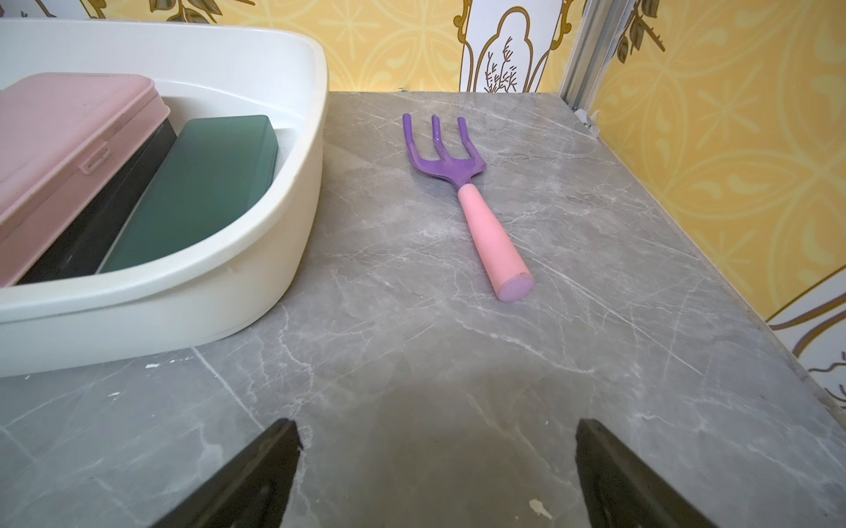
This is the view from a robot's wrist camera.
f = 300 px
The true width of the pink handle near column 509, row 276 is 2 cm.
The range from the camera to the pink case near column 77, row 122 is 20 cm.
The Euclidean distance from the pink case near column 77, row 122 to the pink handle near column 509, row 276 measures 30 cm.
